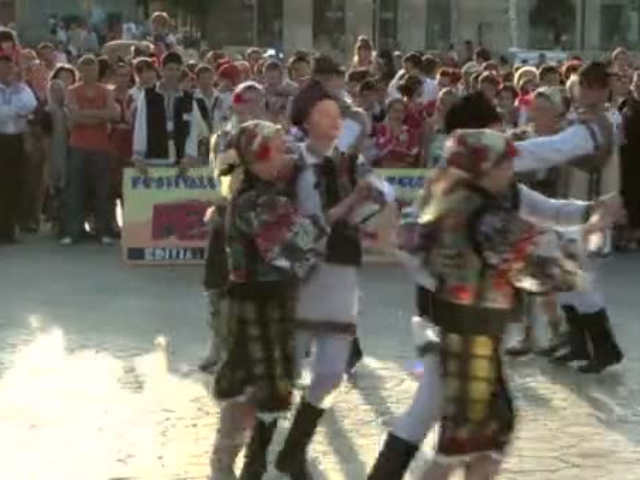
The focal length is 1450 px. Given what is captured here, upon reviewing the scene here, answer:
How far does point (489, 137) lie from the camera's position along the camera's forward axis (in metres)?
4.93

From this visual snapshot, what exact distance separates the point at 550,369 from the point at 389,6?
39633 millimetres

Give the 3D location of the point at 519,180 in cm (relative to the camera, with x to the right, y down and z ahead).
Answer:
(114, -34, 827)

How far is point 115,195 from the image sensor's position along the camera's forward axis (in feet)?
46.4

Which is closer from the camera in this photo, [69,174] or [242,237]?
[242,237]

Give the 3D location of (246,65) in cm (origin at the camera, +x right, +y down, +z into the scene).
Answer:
(-81, -193, 1604)

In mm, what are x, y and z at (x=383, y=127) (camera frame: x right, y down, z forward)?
(590, -1042, 13435)

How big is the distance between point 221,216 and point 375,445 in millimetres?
1305

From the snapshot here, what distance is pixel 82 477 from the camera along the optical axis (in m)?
6.28

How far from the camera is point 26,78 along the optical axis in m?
15.1

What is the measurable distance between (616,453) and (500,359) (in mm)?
1880

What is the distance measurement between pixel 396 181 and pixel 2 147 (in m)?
3.88

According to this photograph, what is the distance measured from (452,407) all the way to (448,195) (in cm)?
72

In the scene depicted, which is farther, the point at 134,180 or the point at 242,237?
the point at 134,180

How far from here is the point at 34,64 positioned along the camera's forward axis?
613 inches

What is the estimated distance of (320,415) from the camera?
246 inches

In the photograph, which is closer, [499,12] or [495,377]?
[495,377]

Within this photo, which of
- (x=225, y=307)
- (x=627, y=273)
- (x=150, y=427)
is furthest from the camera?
(x=627, y=273)

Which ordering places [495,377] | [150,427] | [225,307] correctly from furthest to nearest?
[150,427] → [225,307] → [495,377]

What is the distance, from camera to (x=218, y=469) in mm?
5942

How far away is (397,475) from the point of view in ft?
17.7

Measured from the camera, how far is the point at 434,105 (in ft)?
45.2

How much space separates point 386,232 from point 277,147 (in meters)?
2.07
